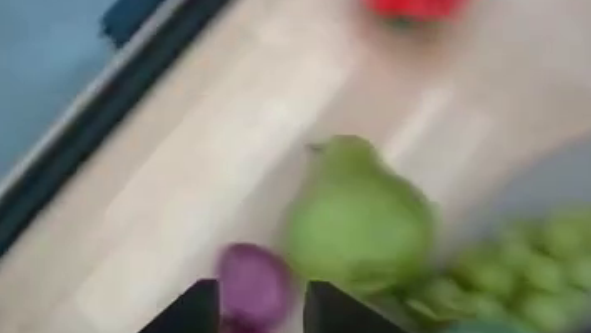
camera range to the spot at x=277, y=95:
36.9 cm
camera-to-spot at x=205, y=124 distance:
36.1 cm
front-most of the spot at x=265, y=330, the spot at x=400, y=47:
the spot at x=265, y=330
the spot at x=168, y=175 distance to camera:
34.8 cm
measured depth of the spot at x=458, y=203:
34.8 cm
